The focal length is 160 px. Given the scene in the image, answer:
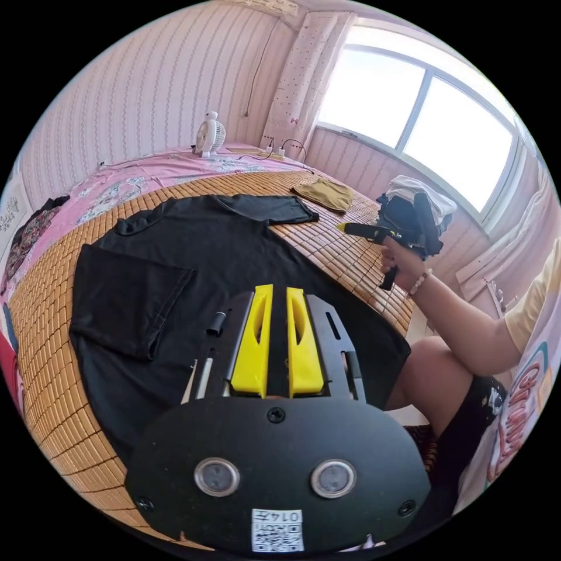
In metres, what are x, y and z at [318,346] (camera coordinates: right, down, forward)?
(0.018, 0.030, 0.078)

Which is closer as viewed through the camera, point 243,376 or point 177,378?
point 243,376

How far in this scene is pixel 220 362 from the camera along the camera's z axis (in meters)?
0.068

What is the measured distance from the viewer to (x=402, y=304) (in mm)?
415

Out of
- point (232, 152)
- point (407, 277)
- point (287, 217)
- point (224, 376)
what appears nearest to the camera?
point (224, 376)

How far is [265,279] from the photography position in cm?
34.6

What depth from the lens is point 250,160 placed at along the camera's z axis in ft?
3.288

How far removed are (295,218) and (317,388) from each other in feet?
1.789

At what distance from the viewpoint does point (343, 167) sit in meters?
1.564

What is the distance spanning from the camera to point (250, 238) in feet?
1.389

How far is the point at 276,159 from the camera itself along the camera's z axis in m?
1.175

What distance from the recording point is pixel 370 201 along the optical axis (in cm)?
102.6

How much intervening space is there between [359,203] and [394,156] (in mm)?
1117

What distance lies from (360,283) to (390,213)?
0.496 m

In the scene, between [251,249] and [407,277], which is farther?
[251,249]

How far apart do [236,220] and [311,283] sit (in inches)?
11.46

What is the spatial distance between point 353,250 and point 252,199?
1.353 feet

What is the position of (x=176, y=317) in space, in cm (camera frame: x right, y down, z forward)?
(-18.5, 5.3, 24.9)

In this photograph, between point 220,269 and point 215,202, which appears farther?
point 215,202

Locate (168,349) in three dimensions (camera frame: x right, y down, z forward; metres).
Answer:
(-0.181, 0.099, 0.212)

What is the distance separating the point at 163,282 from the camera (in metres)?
0.283

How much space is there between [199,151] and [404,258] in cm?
144.2

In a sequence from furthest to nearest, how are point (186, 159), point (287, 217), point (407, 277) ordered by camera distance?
point (186, 159)
point (287, 217)
point (407, 277)
